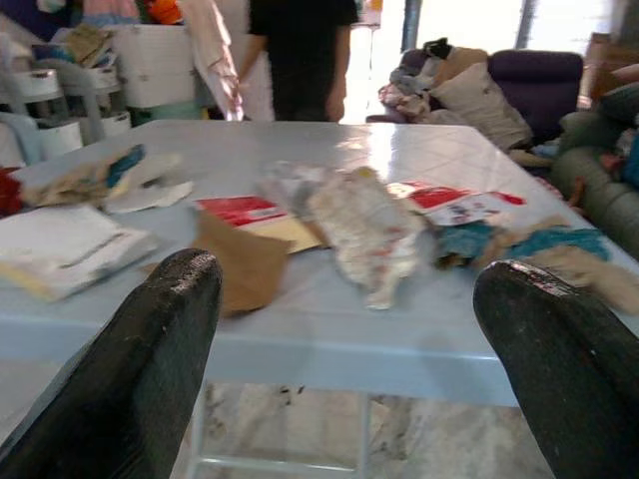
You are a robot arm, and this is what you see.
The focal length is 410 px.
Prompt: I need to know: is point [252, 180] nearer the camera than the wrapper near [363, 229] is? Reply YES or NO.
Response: NO.

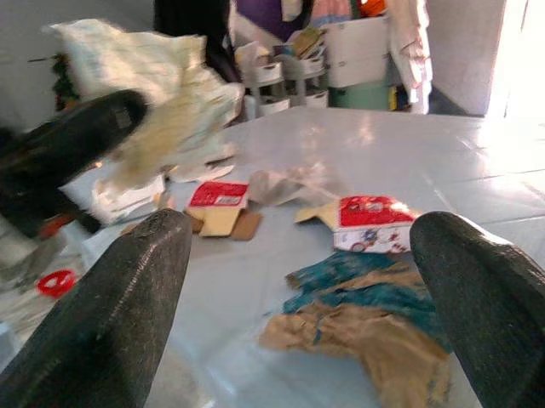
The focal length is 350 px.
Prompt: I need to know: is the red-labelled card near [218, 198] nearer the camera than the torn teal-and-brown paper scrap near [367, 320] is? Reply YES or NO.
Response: NO.

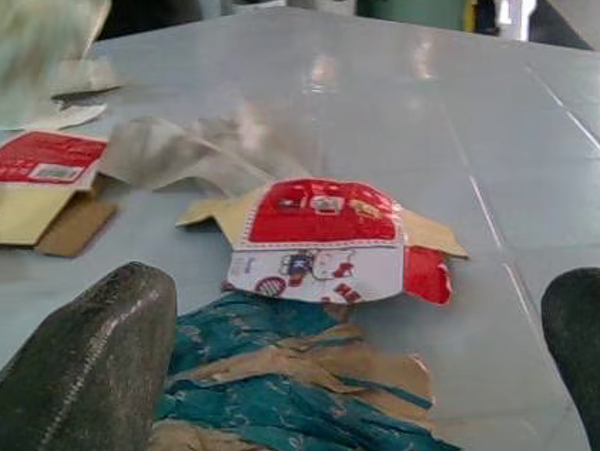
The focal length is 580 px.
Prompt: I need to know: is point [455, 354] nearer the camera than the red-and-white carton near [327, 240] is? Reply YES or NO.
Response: YES.

